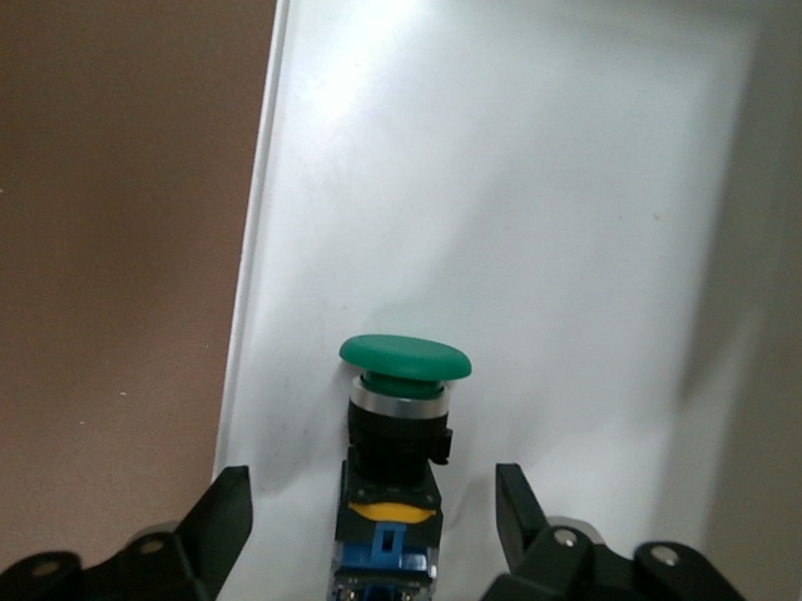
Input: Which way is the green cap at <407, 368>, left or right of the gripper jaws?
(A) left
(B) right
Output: B
